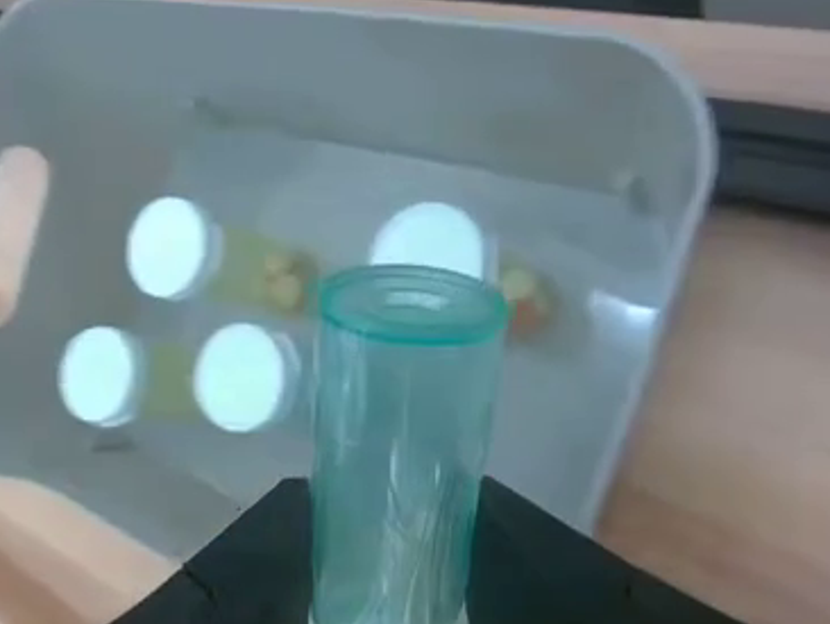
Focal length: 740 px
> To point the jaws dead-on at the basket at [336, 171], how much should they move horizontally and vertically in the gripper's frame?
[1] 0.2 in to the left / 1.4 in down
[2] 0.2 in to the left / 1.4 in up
2
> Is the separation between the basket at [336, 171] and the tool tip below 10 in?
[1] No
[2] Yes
2
